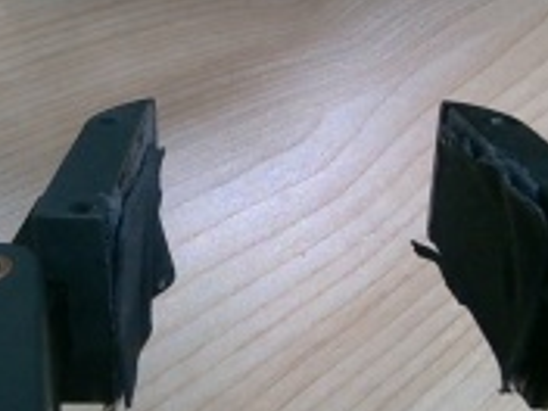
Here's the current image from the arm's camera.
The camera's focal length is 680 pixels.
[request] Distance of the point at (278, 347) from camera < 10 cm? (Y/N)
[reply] N
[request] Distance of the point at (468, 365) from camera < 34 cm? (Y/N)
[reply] Y
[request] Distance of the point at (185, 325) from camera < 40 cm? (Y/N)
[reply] Y
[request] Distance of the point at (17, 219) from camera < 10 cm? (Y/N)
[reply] N
